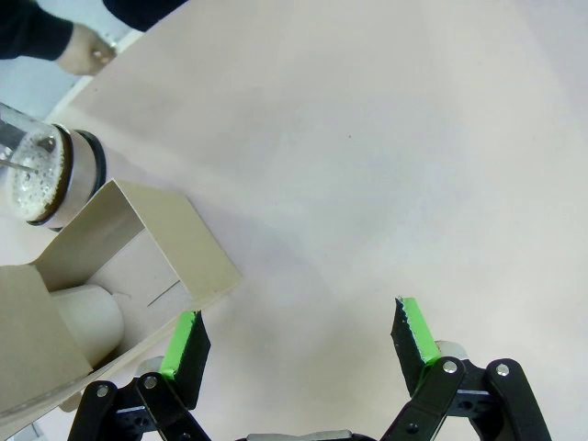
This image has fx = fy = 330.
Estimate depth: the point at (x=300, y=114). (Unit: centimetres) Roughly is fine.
25 centimetres
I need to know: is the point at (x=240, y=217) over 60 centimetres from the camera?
no
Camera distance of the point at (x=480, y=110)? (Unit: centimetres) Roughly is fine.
23 centimetres
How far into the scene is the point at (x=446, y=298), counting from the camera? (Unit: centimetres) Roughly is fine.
22 centimetres
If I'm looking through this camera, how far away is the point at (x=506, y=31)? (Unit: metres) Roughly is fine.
0.23 metres
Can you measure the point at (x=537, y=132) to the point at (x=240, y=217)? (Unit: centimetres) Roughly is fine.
26 centimetres
